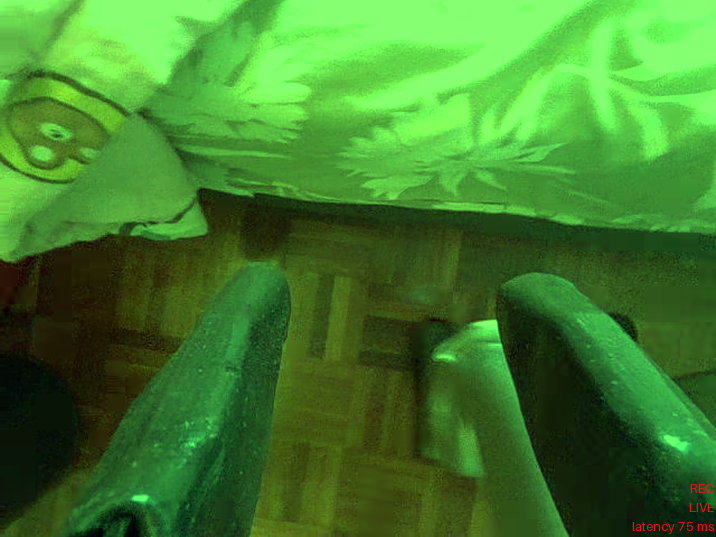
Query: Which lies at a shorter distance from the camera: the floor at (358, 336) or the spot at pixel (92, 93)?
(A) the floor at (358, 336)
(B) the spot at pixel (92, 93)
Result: B
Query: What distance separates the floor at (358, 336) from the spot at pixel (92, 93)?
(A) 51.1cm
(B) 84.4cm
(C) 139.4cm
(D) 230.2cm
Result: A
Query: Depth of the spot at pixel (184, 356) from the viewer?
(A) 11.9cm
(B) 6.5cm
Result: B
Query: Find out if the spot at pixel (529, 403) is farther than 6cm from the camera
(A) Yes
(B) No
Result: A
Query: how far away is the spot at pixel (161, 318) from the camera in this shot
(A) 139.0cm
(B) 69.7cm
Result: B
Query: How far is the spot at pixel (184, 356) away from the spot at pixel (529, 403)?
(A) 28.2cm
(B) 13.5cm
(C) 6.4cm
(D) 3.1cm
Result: C
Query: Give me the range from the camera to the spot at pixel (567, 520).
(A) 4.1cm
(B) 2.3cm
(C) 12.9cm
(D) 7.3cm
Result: D
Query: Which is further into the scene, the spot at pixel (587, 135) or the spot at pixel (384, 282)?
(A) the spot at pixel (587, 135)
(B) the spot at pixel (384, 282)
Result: B
